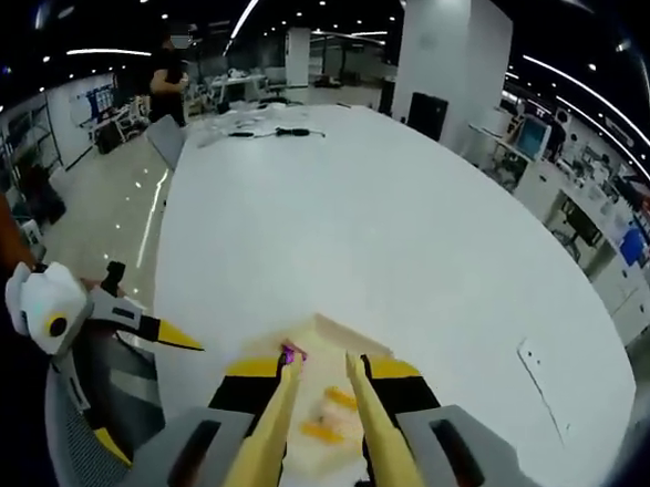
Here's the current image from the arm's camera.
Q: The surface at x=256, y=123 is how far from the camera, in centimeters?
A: 100.5 cm
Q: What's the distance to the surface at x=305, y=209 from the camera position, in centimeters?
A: 53.0 cm
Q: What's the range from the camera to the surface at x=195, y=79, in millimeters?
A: 4028 mm
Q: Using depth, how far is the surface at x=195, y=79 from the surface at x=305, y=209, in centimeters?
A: 616.0 cm
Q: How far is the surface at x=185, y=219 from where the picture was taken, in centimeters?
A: 48.9 cm
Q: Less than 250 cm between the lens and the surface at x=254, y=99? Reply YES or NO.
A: NO
